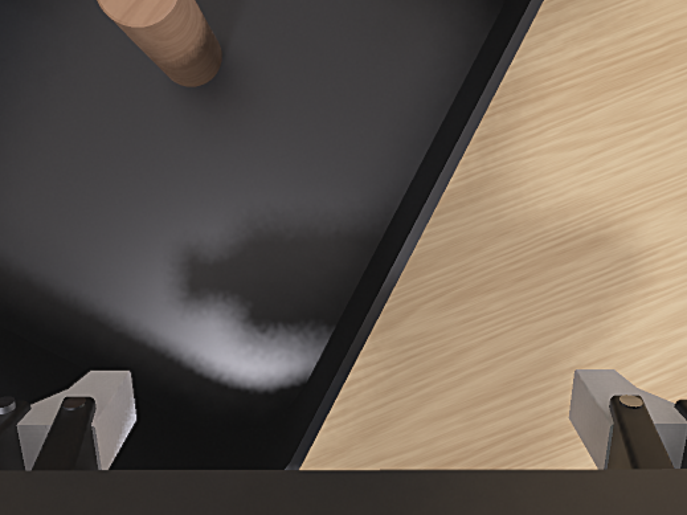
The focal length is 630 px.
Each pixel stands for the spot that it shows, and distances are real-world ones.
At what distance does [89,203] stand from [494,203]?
0.160 metres

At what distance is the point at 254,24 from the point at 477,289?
0.450 feet

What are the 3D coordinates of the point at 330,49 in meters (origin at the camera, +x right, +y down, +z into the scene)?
(-0.005, -0.082, 0.246)

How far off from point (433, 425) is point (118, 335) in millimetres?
130

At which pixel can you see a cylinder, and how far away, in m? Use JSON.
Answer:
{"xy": [158, 12], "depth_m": 0.176}

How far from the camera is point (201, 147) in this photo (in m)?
0.246

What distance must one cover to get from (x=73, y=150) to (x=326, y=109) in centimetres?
10.0

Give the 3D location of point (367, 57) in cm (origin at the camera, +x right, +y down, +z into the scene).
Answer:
(0.9, -7.9, 24.7)

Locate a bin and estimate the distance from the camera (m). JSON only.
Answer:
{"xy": [208, 179], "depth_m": 0.247}

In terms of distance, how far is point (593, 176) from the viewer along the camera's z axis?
253mm

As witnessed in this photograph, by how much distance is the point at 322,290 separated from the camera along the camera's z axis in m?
0.249

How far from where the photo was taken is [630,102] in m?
0.252

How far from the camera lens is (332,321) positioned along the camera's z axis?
0.249 m

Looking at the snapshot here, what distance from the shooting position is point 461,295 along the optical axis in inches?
9.95

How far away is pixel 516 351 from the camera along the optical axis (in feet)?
0.832

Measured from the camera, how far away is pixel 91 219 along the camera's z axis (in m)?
0.246
